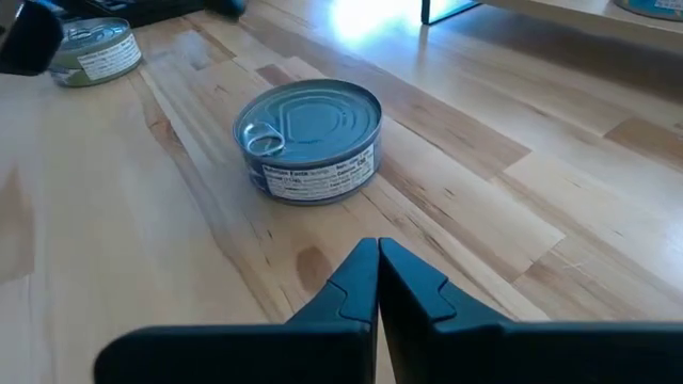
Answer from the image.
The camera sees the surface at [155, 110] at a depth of 11.2 inches.
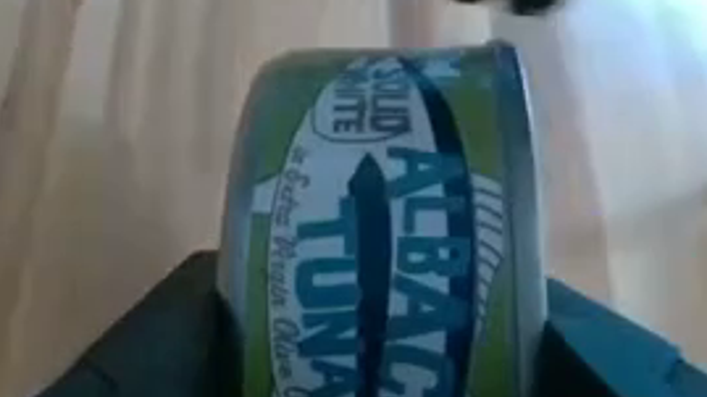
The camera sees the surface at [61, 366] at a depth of 5.8 inches.
